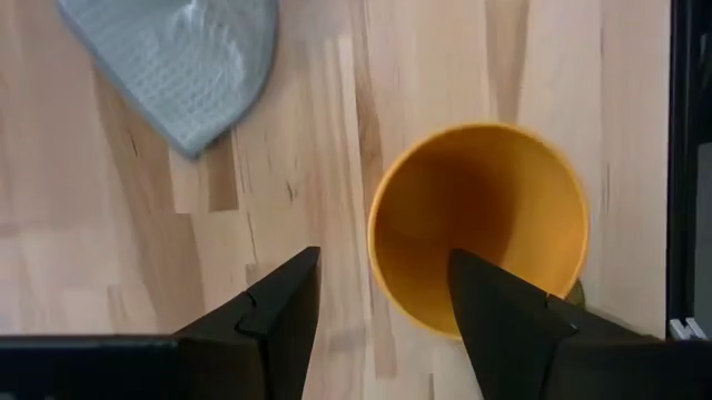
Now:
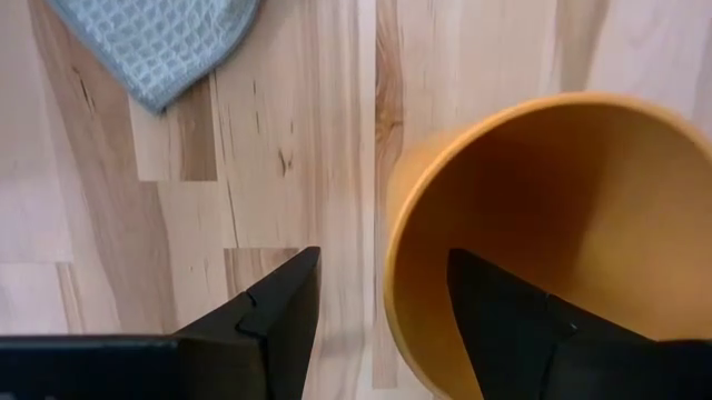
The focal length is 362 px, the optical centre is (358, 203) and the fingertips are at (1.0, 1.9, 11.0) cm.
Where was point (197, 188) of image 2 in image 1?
[223, 216]
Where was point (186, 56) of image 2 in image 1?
[213, 115]
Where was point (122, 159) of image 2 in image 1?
[163, 198]
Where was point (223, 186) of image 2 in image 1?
[243, 213]
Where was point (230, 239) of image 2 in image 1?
[250, 256]
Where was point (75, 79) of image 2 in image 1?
[128, 138]
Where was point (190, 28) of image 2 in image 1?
[216, 95]
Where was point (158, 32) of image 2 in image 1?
[192, 99]
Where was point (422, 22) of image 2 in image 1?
[389, 77]
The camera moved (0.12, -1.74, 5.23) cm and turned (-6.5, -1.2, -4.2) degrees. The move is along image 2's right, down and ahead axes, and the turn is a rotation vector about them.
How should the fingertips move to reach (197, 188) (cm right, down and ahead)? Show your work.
In image 1: (223, 216)
Lens distortion: small
Without the rotation = (223, 216) rotated by (6.5, 1.2, 4.2) degrees = (232, 165)
Parallax in x = 232 - 197 = 35 px
Pixels from centre = 232 - 358 = -126 px
Depth = (focal length * move right - pixels from centre * move ahead) / parallax = (362 * 0.12 - (-126) * 5.23) / 35 = (43.44 - (-658.98)) / 35 = 702.42 / 35 = 20.1 cm
Right of the camera = (x - centre x) * depth / focal length = (197 - 358) * 20.1 / 362 = -8.9 cm
Down from the camera = (y - centre y) * depth / focal length = (188 - 203) * 20.1 / 362 = -0.8 cm
From the fingertips = (right, down, depth) - fingertips = (-8.9, -0.8, 20.1) - (1.0, 1.9, 11.0) = (-9.9, -2.7, 9.1) cm
Between the fingers? no
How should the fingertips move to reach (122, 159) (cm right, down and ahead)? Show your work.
In image 1: (163, 198)
Lens distortion: small
Without the rotation = (163, 198) rotated by (6.5, 1.2, 4.2) degrees = (173, 143)
Parallax in x = 173 - 122 = 51 px
Pixels from centre = 173 - 358 = -185 px
Depth = (focal length * move right - pixels from centre * move ahead) / parallax = (362 * 0.12 - (-185) * 5.23) / 51 = (43.44 - (-967.55)) / 51 = 1010.99 / 51 = 19.8 cm
Right of the camera = (x - centre x) * depth / focal length = (122 - 358) * 19.8 / 362 = -12.9 cm
Down from the camera = (y - centre y) * depth / focal length = (159 - 203) * 19.8 / 362 = -2.4 cm
From the fingertips = (right, down, depth) - fingertips = (-12.9, -2.4, 19.8) - (1.0, 1.9, 11.0) = (-13.9, -4.3, 8.8) cm
Between the fingers? no
